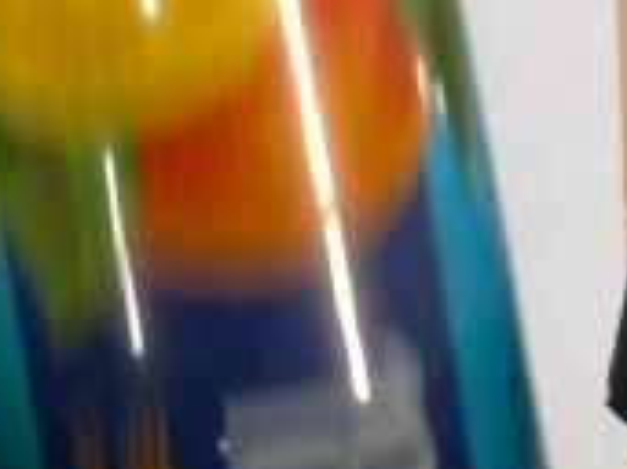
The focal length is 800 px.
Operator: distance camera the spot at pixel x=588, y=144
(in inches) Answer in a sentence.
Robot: The spot at pixel x=588, y=144 is at a depth of 14.7 inches.
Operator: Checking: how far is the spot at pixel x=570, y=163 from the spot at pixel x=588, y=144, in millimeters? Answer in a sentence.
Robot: The vector from the spot at pixel x=570, y=163 to the spot at pixel x=588, y=144 has a length of 15 millimeters.
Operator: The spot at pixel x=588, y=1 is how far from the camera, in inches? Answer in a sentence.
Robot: In camera coordinates, the spot at pixel x=588, y=1 has a depth of 14.6 inches.
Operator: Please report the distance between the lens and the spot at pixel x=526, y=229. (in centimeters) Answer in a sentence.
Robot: Measured from the camera, the spot at pixel x=526, y=229 is 34.9 centimeters away.
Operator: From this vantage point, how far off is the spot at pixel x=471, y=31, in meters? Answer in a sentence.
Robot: The spot at pixel x=471, y=31 is at a depth of 0.321 meters.
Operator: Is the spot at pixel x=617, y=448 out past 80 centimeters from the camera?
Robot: Nope
